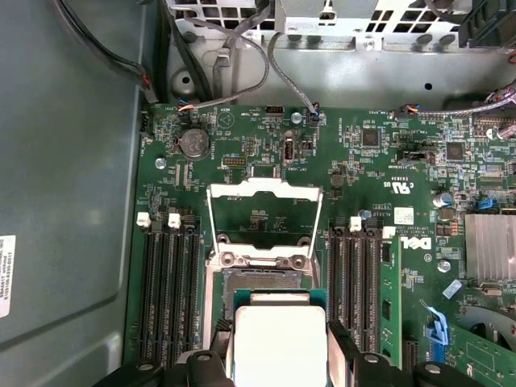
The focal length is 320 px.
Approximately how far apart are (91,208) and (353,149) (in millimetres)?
170

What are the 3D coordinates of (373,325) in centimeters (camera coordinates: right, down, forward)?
(7.4, 8.2, 20.4)

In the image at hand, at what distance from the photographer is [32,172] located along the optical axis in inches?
5.06

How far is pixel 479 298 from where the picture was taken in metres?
0.208

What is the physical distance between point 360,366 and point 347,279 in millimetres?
114

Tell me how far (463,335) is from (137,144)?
0.776 ft

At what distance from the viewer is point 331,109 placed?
22.6 centimetres

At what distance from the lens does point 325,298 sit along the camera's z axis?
0.495ft

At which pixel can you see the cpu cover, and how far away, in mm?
(265, 189), 167 mm

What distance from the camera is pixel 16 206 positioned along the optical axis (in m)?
0.121

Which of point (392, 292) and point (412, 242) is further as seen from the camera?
point (412, 242)

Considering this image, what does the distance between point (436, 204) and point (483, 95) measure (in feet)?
0.321

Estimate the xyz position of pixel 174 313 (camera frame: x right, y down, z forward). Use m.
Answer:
(-0.056, 0.077, 0.210)

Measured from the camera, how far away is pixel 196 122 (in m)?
0.228

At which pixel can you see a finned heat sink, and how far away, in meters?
[491,246], 0.201 meters

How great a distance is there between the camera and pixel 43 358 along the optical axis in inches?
5.49

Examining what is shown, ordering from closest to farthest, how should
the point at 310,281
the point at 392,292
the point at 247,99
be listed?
the point at 392,292 → the point at 310,281 → the point at 247,99

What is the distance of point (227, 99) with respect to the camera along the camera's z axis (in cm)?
20.7
